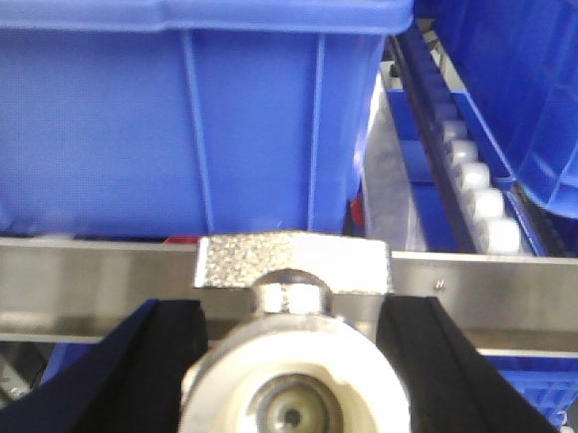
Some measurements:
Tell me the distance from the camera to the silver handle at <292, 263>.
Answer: 0.101 metres
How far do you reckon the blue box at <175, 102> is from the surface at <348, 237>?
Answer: 0.194 metres
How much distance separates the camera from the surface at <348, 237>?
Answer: 0.107 metres
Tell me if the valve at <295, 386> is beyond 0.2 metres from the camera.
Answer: No
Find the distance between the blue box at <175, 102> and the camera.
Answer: 0.272 metres
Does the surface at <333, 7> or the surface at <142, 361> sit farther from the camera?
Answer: The surface at <333, 7>
